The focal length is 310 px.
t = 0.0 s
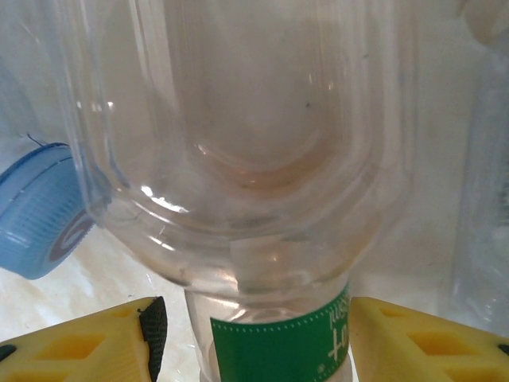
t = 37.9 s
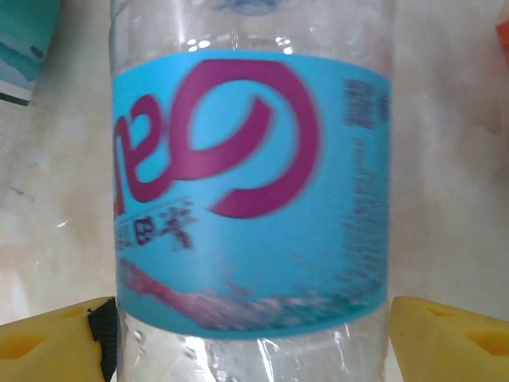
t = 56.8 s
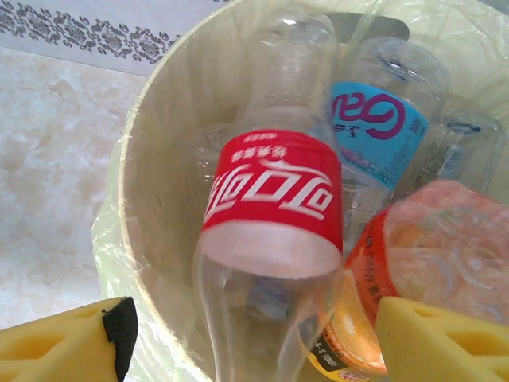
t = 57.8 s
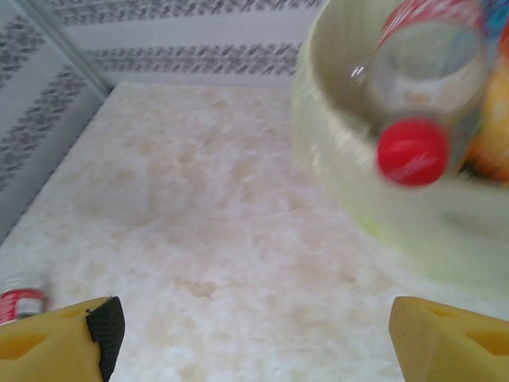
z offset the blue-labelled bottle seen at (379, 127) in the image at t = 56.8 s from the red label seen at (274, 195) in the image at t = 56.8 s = 5.9 cm
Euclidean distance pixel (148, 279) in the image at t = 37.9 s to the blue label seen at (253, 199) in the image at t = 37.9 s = 2.5 cm
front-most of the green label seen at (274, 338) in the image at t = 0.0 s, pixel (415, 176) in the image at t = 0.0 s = The green label seen at (274, 338) in the image at t = 0.0 s
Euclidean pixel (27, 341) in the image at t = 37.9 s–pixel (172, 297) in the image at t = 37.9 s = 4.2 cm
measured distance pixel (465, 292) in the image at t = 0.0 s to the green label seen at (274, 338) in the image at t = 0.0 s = 8.1 cm
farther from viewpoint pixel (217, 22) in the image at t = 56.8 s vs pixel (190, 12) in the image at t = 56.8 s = Pixel (190, 12) in the image at t = 56.8 s
